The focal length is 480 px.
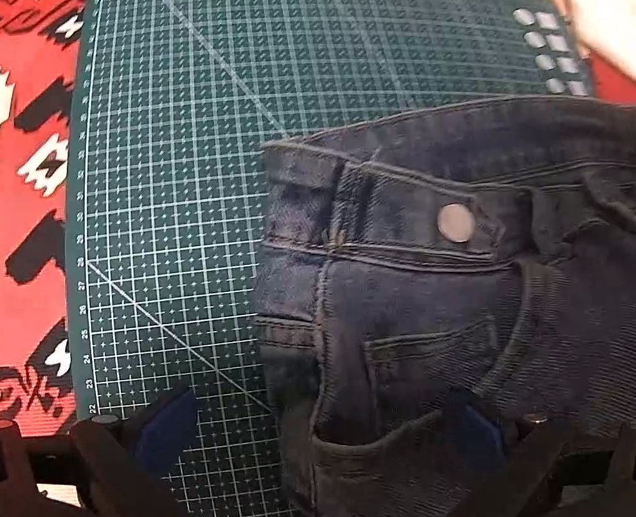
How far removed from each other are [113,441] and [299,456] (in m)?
0.088

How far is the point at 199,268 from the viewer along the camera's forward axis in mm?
181

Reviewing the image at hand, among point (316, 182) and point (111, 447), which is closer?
point (111, 447)

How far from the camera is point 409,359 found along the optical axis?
0.171 m

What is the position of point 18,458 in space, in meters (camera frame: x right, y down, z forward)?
(-0.058, 0.038, 0.074)

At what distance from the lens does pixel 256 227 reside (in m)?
0.188

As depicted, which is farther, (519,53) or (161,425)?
(519,53)

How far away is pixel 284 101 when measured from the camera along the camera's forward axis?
20.5 centimetres

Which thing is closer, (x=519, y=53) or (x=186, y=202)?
(x=186, y=202)

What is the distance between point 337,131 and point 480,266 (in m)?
0.079

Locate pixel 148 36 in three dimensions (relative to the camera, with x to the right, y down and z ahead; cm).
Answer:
(-8.2, -10.9, 20.6)

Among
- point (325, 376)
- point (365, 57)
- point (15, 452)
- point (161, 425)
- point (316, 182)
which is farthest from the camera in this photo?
point (365, 57)

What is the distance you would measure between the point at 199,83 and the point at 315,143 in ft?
0.206

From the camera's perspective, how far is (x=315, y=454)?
0.156 meters

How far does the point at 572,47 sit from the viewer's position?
246 millimetres

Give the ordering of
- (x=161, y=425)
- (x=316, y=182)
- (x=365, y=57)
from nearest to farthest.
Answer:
1. (x=161, y=425)
2. (x=316, y=182)
3. (x=365, y=57)

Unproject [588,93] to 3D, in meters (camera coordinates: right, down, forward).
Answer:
(0.157, -0.099, 0.237)

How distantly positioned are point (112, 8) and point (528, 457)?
25.7cm

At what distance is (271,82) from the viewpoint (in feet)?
0.678

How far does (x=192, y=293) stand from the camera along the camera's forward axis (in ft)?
0.583

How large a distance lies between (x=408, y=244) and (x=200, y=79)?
0.118m

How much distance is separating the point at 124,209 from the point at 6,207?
0.057m

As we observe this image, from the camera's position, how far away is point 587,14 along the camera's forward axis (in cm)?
26.0
